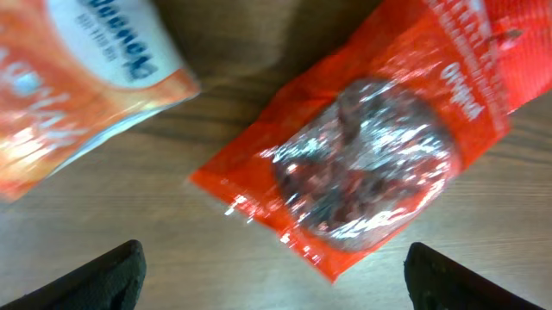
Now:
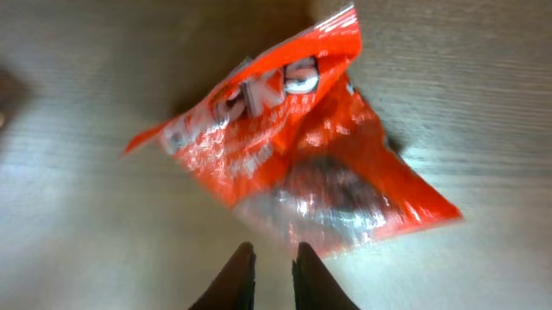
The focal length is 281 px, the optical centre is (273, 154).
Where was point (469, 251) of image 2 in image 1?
out of view
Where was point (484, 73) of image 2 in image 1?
out of view
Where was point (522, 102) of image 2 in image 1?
out of view
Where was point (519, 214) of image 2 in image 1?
out of view
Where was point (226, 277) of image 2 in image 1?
on the gripper
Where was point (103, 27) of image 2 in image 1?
out of view
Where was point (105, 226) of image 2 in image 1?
[246, 237]
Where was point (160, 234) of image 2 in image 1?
hidden
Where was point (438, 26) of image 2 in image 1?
out of view
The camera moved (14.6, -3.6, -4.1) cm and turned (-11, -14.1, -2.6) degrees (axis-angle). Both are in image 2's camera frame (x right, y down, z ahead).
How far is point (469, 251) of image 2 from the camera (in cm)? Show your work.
Same point in image 1: out of view, so can't triangulate
Estimated depth ~ 23.3 cm
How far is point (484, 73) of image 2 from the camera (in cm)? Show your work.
Same point in image 1: out of view, so can't triangulate
Estimated depth ~ 15.1 cm
